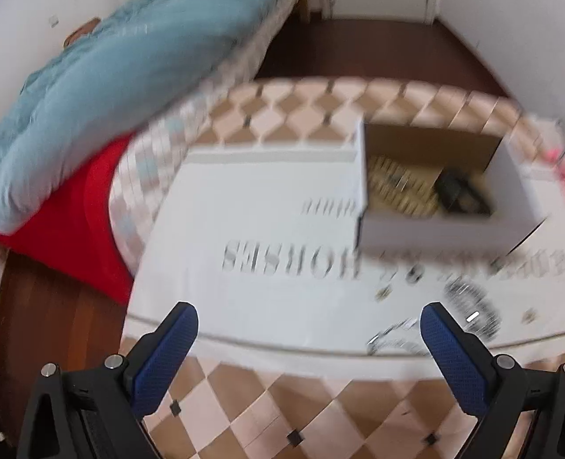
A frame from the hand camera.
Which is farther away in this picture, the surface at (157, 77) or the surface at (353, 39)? The surface at (353, 39).
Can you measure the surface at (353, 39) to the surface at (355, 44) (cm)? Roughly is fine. 8 cm.
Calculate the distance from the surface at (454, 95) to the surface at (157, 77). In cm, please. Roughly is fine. 49 cm.
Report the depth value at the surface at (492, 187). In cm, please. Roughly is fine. 25 cm.
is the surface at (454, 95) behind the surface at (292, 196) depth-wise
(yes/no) Yes.
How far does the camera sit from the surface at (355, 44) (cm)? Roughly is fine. 136 cm.
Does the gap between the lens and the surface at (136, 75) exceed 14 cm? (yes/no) Yes.
